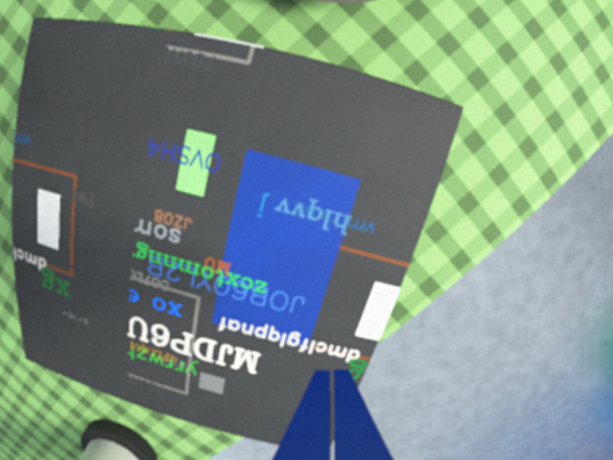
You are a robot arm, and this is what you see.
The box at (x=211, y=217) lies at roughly 183 millimetres from the camera.
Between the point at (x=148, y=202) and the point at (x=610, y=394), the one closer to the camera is the point at (x=148, y=202).
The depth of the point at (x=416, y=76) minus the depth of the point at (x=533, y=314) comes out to -1022 millimetres.
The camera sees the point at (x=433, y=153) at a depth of 169 millimetres.
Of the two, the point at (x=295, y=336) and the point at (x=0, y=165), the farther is the point at (x=0, y=165).
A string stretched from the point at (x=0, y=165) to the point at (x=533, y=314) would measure 1531 millimetres.
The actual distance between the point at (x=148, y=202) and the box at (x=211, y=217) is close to 34 millimetres.
